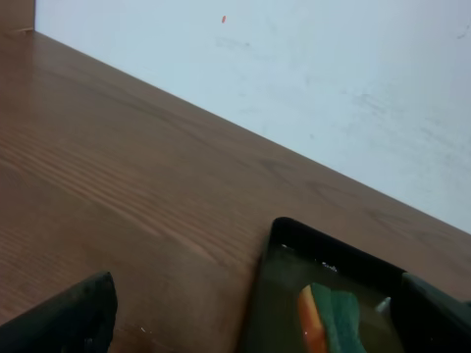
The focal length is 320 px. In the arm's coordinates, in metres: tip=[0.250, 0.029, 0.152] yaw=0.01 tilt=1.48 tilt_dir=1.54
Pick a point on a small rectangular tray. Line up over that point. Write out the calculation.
Small rectangular tray: pixel (307, 258)
Where the gripper would land: below the image
Offset right in the image ≈ 0.130 m
Offset up in the image ≈ 0.202 m
Image right, in the arm's axes = (cos(yaw), sin(yaw)) = (cos(0.01), sin(0.01)) = (1.000, 0.010)
Image up, in the arm's axes = (-sin(yaw), cos(yaw)) = (-0.010, 1.000)
Move = offset right · image right + offset up · image up = 0.130 · (1.000, 0.010) + 0.202 · (-0.010, 1.000) = (0.128, 0.203) m
Target = tip + move = (0.250, 0.029) + (0.128, 0.203) = (0.378, 0.232) m
Distance to move = √(0.128² + 0.203²) = 0.240 m
Lined up before moving (within 0.02 m)? 0.240 ≥ 0.02, so no
